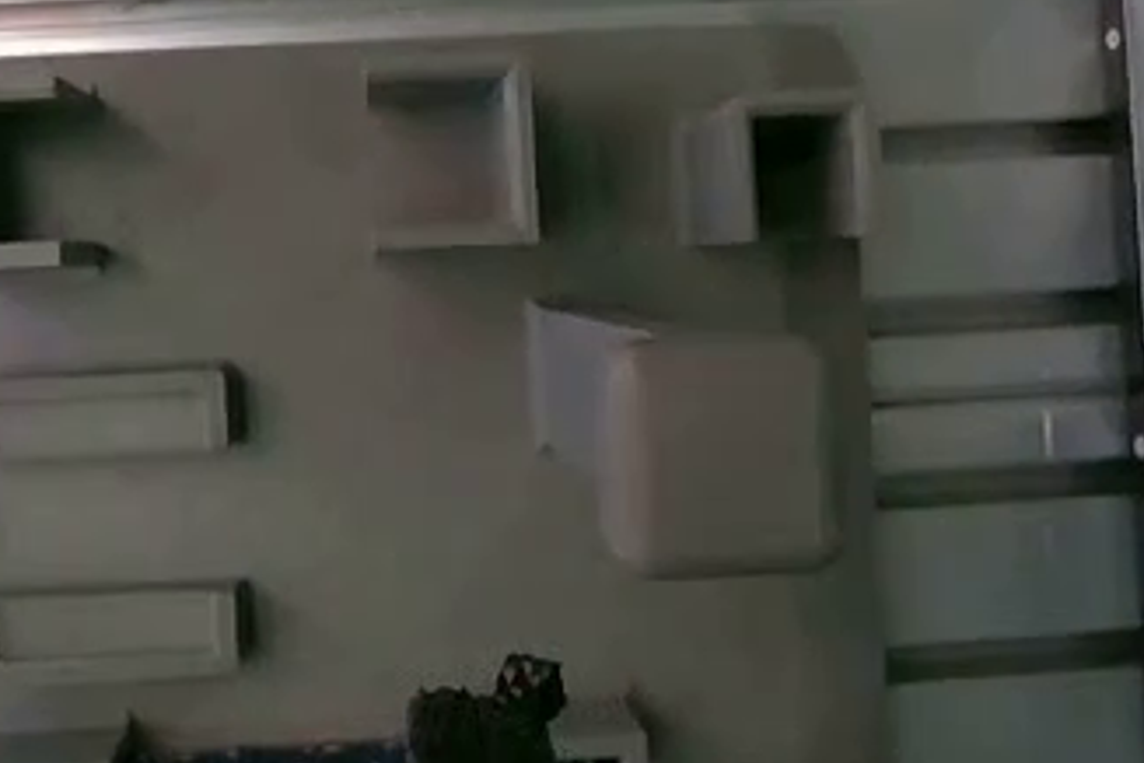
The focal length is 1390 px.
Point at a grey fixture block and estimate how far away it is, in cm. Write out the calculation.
Location: (694, 425)
Edges: (683, 330), (683, 575)
Size in pixels = 575 - 330 = 245 px
Actual size ~ 3.0 cm
Distance from the camera = focal length * actual size / size in pixels = 1390 * 3.0 / 245 = 17.0 cm
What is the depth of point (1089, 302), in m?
0.321
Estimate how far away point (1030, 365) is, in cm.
31.8
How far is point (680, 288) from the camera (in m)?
0.310
